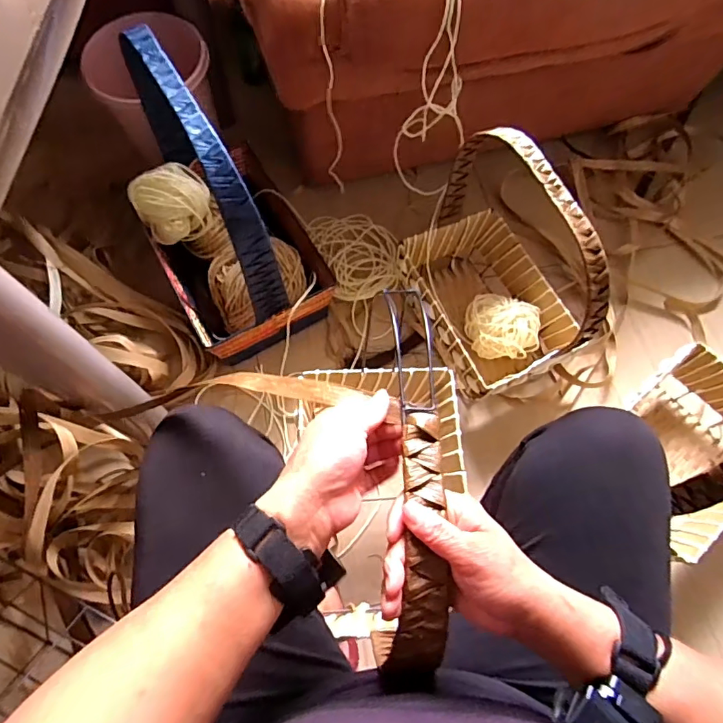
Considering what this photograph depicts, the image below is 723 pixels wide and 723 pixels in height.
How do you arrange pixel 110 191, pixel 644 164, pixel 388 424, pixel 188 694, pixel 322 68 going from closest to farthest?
pixel 188 694 < pixel 388 424 < pixel 322 68 < pixel 110 191 < pixel 644 164

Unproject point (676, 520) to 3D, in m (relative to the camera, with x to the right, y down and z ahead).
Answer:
(0.582, 0.294, 0.903)

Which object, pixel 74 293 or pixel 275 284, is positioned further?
pixel 74 293

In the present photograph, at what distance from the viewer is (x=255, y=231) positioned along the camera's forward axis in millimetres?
679

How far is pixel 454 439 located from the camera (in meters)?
0.69

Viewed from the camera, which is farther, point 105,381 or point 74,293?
point 74,293

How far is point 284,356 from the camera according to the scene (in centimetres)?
101.0

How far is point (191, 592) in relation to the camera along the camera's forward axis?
29.9 cm

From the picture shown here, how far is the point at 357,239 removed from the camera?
3.716 ft

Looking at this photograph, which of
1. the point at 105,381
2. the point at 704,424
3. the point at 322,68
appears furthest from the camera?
the point at 704,424

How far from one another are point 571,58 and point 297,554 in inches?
40.09

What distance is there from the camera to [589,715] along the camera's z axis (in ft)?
0.95

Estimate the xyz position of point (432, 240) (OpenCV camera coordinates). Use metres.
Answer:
(0.146, -0.247, 0.999)

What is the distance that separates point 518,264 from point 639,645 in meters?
0.81

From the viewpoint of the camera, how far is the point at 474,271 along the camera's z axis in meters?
1.14

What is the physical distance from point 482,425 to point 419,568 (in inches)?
26.64

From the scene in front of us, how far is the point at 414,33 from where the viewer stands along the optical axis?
730 millimetres

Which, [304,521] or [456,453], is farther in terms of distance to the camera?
[456,453]

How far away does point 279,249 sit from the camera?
3.139ft

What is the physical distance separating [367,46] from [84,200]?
0.79 m

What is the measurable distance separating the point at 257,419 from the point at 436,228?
1.720 feet

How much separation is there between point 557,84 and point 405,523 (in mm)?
1132

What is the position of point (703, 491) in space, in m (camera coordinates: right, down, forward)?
(0.435, 0.165, 0.624)
